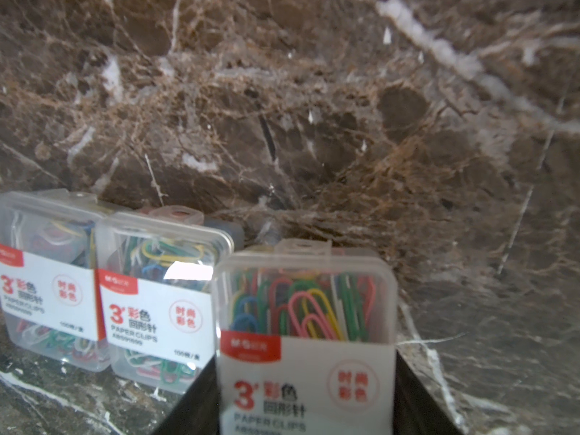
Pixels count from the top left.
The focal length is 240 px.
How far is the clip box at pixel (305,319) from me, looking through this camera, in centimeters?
6.4
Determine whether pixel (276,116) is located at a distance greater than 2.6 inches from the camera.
Yes
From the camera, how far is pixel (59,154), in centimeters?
12.0
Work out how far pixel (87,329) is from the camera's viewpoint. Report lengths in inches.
4.3
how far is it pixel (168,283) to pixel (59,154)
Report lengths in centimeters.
8.4
